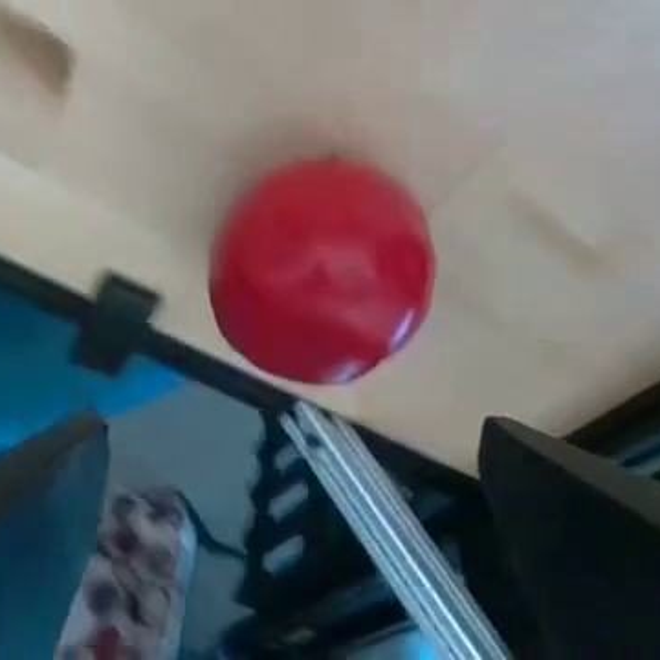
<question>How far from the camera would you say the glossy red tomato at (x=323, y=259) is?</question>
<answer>About 15.7 centimetres from the camera.</answer>
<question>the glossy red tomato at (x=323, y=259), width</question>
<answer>6.2 centimetres, roughly.</answer>
